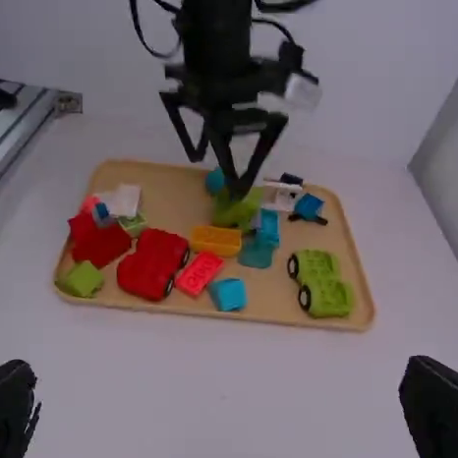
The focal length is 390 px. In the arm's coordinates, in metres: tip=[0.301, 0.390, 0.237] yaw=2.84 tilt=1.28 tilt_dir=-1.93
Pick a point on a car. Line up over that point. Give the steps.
Car: at (144, 273)
Where the gripper would land: below the image
Error right in the image: about -0.044 m
Error up in the image: about 0.242 m
Image right, in the arm's axes = (cos(yaw), sin(yaw)) = (cos(2.84), sin(2.84)) = (-0.955, 0.297)
Image up, in the arm's axes = (-sin(yaw), cos(yaw)) = (-0.297, -0.955)
Move = error right * image right + error up * image up = -0.044 * (-0.955, 0.297) + 0.242 * (-0.297, -0.955) = (-0.030, -0.244) m
New position = tip + move = (0.301, 0.390) + (-0.030, -0.244) = (0.271, 0.146) m
Length of the move = sqrt((-0.030)^2 + (-0.244)^2) = 0.246 m
Lined up before the move (within 0.02 m)? 0.246 >= 0.02, so no
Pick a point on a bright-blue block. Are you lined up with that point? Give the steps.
Bright-blue block: at (228, 295)
Where the gripper would land: below the image
Error right in the image: about 0.050 m
Error up in the image: about 0.226 m
Image right, in the arm's axes = (cos(yaw), sin(yaw)) = (cos(2.84), sin(2.84)) = (-0.955, 0.297)
Image up, in the arm's axes = (-sin(yaw), cos(yaw)) = (-0.297, -0.955)
Move = error right * image right + error up * image up = 0.050 * (-0.955, 0.297) + 0.226 * (-0.297, -0.955) = (-0.115, -0.201) m
New position = tip + move = (0.301, 0.390) + (-0.115, -0.201) = (0.186, 0.189) m
Length of the move = sqrt((-0.115)^2 + (-0.201)^2) = 0.232 m
Lined up (within 0.02 m)? 0.232 >= 0.02, so no
